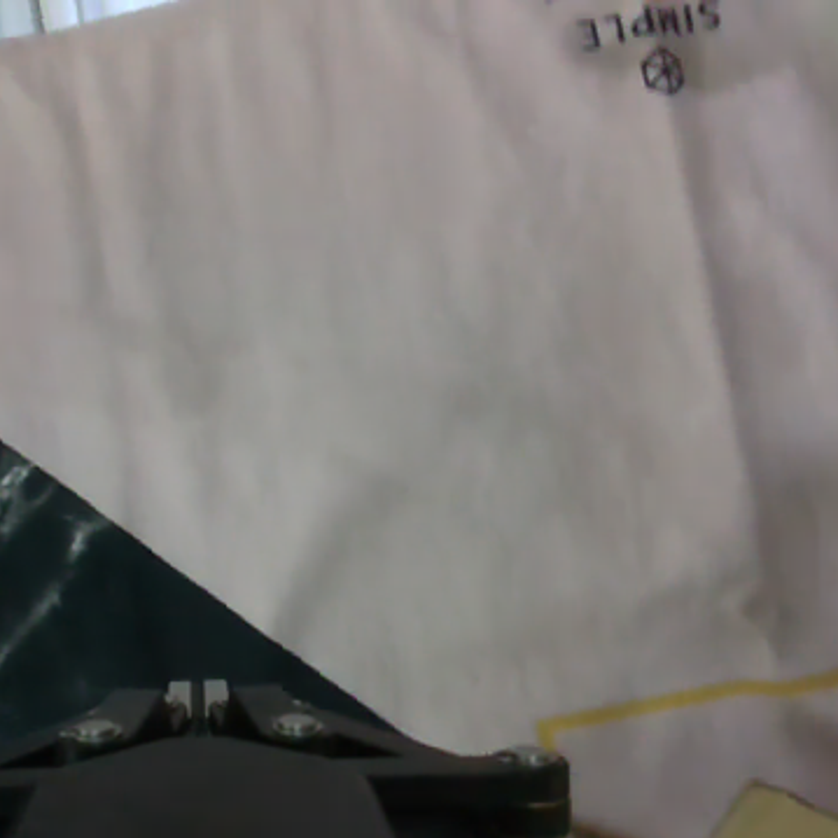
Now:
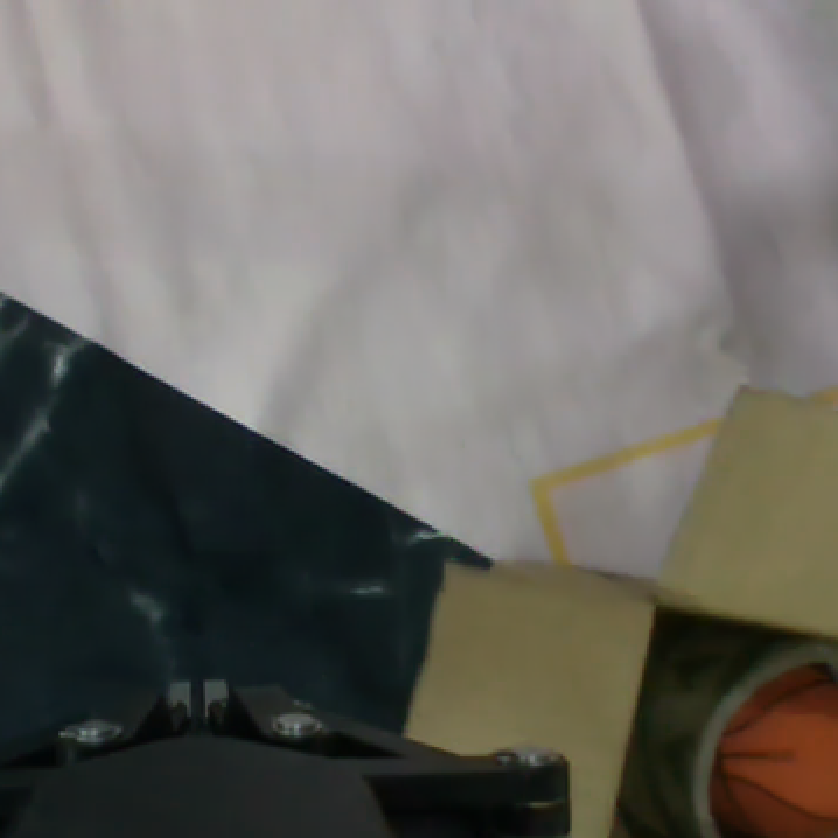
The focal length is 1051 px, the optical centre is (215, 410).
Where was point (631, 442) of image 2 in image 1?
[643, 694]
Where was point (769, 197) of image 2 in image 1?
[812, 462]
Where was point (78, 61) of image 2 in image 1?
[134, 243]
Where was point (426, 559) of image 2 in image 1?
hidden
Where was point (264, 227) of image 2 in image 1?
[298, 429]
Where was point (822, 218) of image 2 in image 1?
out of view
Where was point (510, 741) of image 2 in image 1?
out of view
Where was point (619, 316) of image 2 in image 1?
[646, 564]
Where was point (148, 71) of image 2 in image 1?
[202, 260]
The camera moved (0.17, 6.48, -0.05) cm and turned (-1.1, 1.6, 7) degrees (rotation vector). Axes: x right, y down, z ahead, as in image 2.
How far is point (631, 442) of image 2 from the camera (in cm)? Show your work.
Same point in image 1: (643, 694)
Lens distortion: small
Corrected for the turn = (643, 694) rotated by (1.1, -1.6, -7) degrees = (637, 618)
Disparity in y = 618 − 442 = 176 px
Pixels from centre = 618 − 410 = 208 px
Depth = (focal length × move down − pixels from centre × move ahead) / disparity = (1051 × 6.48 − 208 × (-0.05)) / 176 = (6810.48 − (-10.4)) / 176 = 6820.88 / 176 = 38.8 cm
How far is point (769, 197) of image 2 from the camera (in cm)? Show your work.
Same point in image 1: (812, 462)
Lens distortion: small
Corrected for the turn = (812, 462) rotated by (1.1, -1.6, -7) degrees = (774, 371)
Disparity in y = 371 − 197 = 174 px
Pixels from centre = 371 − 410 = -39 px
Depth = (focal length × move down − pixels from centre × move ahead) / disparity = (1051 × 6.48 − (-39) × (-0.05)) / 174 = (6810.48 − 1.95) / 174 = 6808.53 / 174 = 39.1 cm
